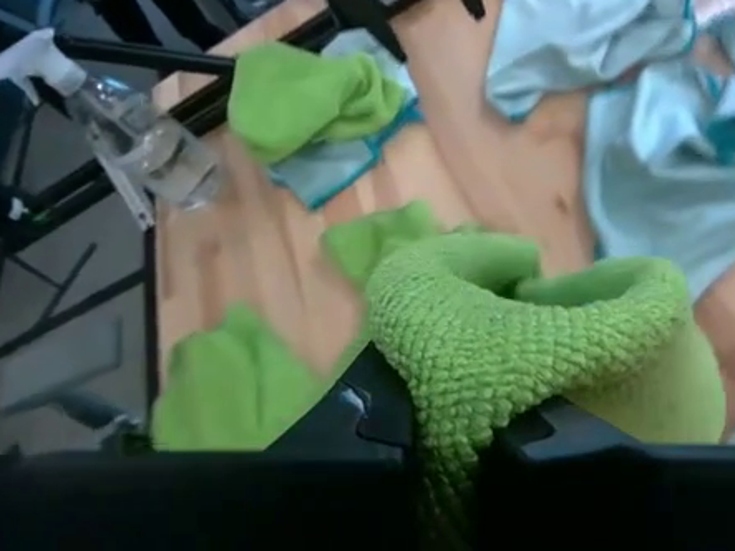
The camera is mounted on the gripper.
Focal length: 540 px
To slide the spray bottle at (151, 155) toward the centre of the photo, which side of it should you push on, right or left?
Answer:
Left.
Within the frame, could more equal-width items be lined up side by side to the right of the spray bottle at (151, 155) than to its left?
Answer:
Yes.
